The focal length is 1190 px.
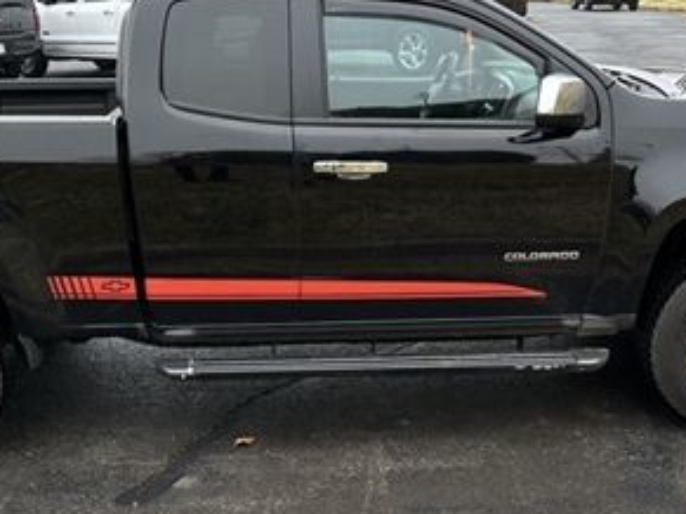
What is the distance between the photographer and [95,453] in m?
5.13

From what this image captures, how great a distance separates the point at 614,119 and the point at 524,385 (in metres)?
1.51

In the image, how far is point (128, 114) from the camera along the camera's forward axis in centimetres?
480

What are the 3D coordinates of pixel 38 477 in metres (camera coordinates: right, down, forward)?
(-1.29, 0.93, 4.91)

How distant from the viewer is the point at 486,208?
492 cm

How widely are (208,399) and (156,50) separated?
1.76 metres

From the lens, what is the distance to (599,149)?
4.89 meters

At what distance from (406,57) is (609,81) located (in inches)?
32.6

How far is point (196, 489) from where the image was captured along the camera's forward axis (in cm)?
477

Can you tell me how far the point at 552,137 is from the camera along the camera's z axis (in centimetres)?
489

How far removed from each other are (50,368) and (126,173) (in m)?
1.87

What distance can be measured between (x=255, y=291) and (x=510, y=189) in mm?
1120

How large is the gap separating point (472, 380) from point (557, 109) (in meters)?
1.74

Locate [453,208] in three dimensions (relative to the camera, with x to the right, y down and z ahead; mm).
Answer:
(447, -192, 4904)

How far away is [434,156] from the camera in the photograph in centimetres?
485

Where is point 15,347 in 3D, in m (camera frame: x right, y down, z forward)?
(-1.49, 0.41, 5.30)

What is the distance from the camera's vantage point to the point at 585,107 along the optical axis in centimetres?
489

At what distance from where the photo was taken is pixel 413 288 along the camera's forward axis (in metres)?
4.98
